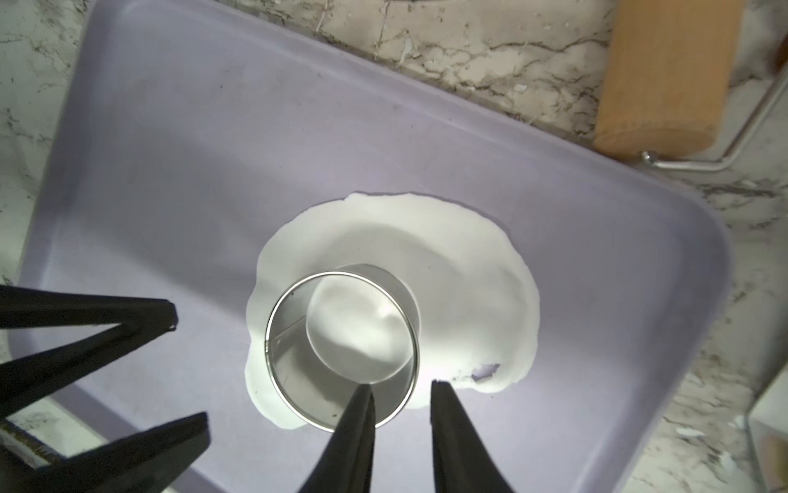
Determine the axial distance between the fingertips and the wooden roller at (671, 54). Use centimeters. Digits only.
6.4
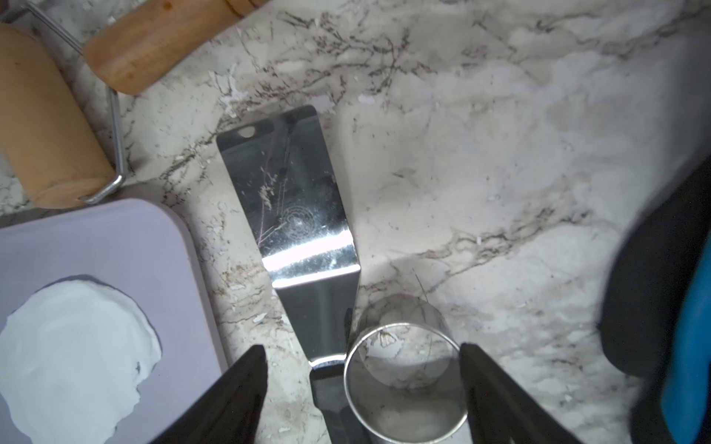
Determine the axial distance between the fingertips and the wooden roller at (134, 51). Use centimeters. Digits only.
9.4
